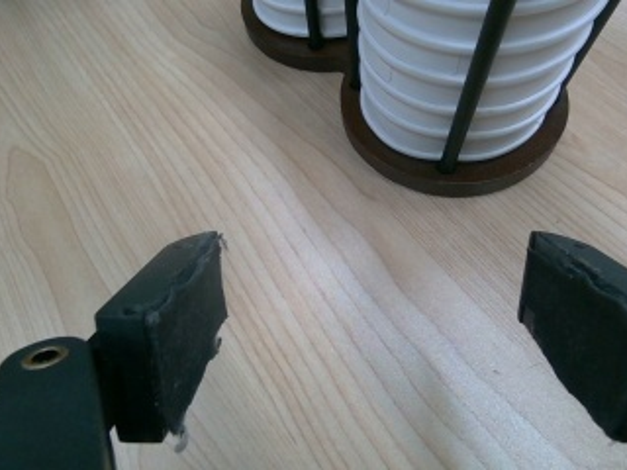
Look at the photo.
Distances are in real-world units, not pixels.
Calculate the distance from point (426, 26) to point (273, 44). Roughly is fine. Looks like 13cm.
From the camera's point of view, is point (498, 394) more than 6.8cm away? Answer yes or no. Yes
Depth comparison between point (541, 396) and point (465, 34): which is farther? That's point (541, 396).
